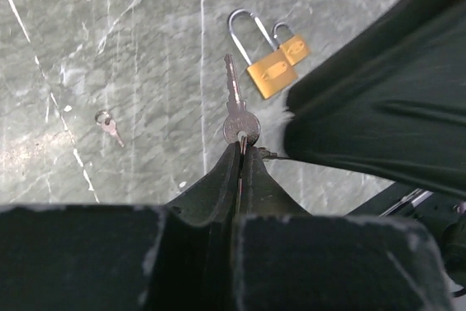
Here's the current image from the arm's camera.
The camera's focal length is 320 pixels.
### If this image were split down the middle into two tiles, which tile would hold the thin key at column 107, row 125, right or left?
left

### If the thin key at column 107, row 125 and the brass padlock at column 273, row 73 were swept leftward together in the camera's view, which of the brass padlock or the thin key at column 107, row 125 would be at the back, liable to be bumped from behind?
the brass padlock

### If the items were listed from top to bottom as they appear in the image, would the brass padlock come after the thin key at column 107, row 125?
no

